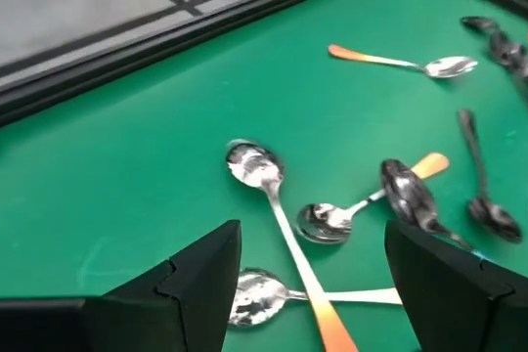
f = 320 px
Operator: Forward distance along the gripper's pointing direction, fingertips to the dark-handled spoon at pixel (500, 224)? Measure in inches.
Robot: Approx. 4.6 inches.
Operator: Left or right of the gripper: the dark-handled spoon at pixel (500, 224)?
Robot: My answer: right.
